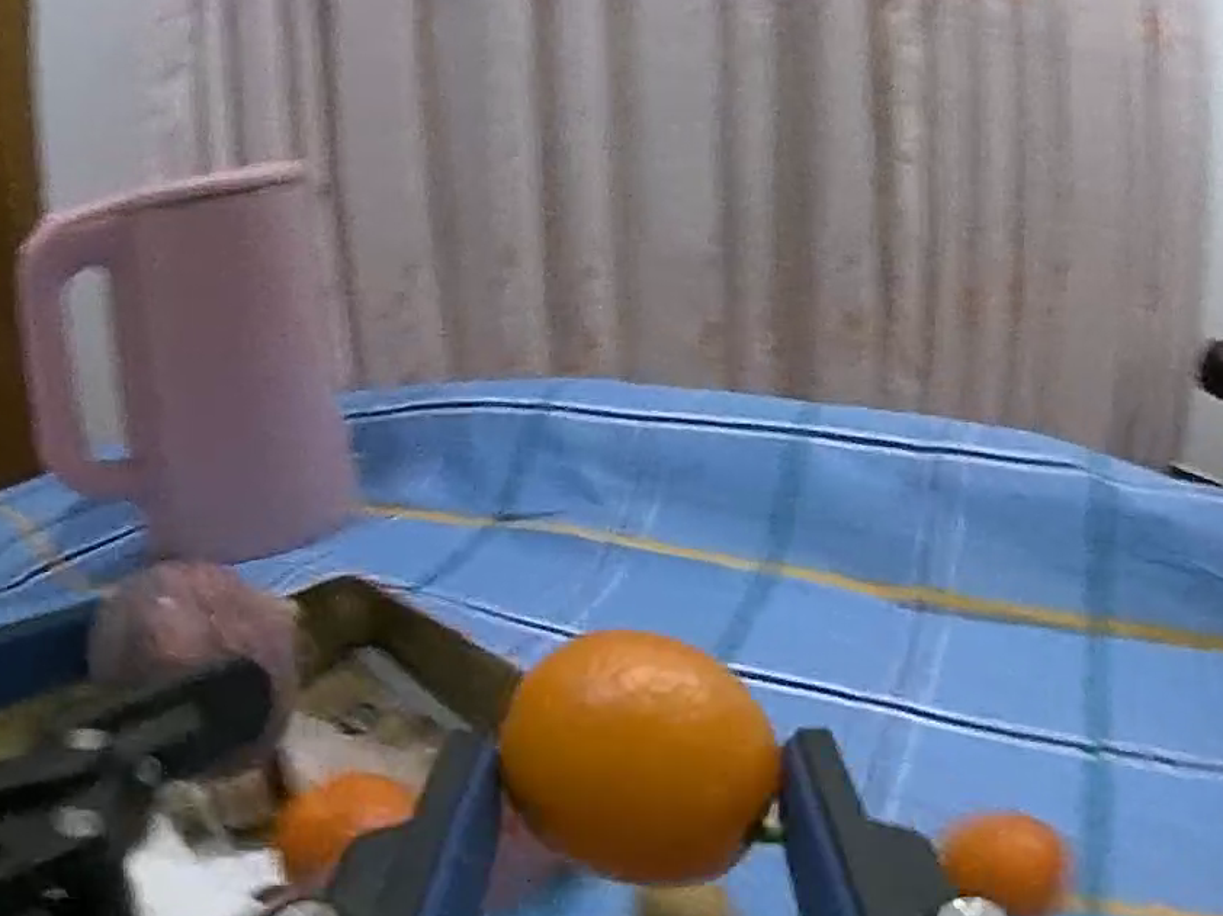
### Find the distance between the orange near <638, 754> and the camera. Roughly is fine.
11 cm

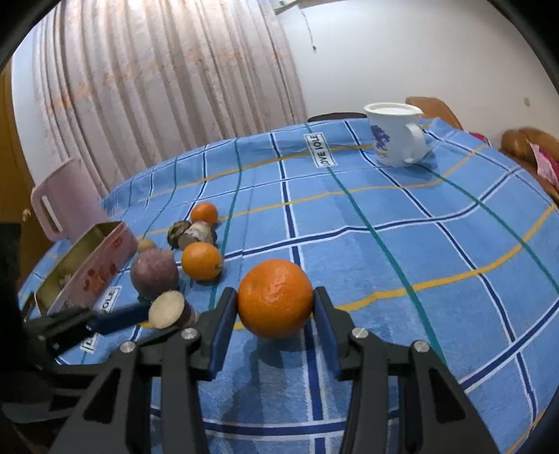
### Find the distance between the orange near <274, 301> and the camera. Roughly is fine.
10 cm

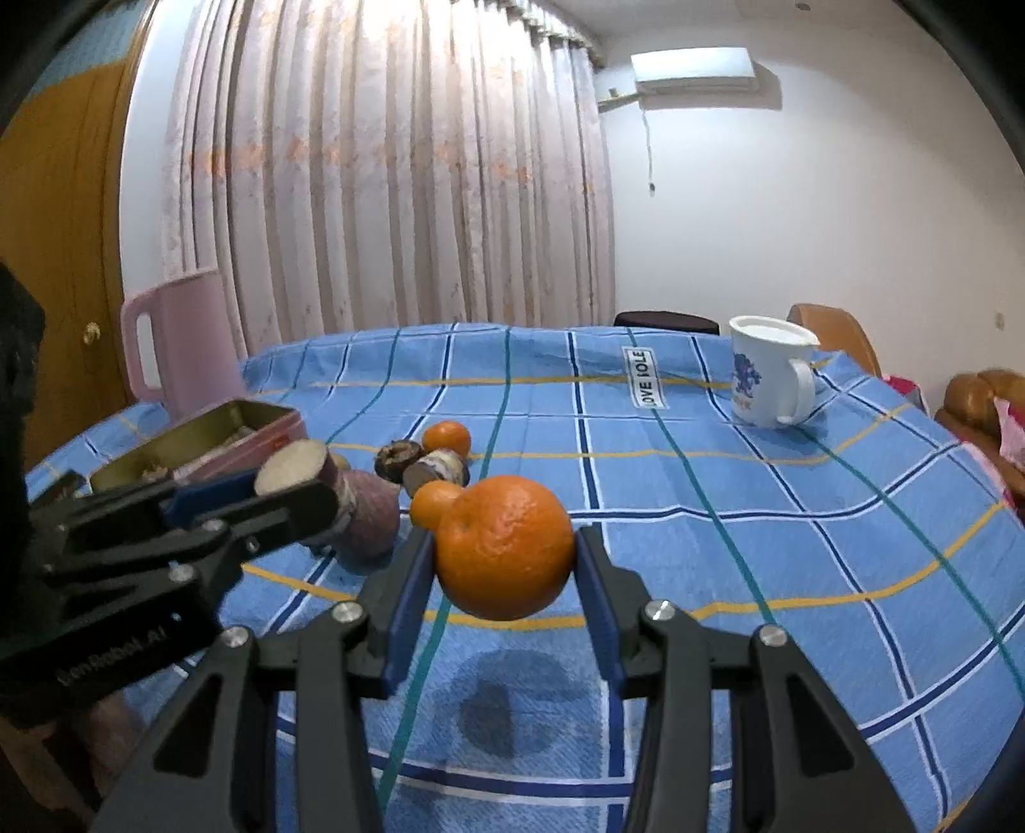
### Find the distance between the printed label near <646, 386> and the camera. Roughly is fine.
41 cm

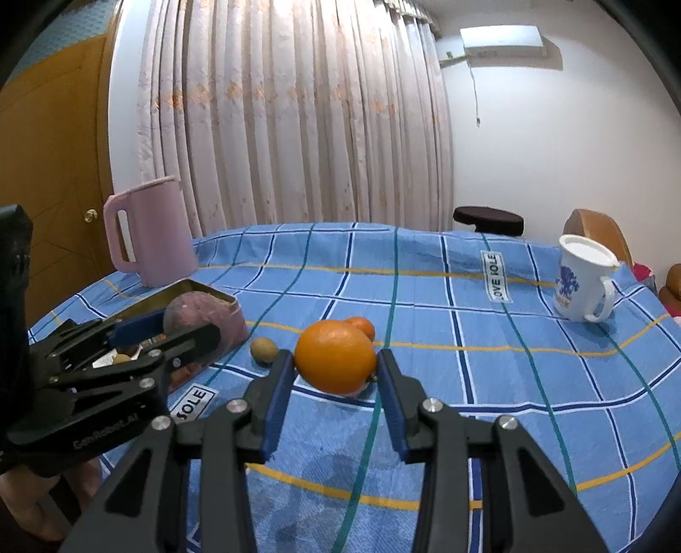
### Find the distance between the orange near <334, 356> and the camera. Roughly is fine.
11 cm

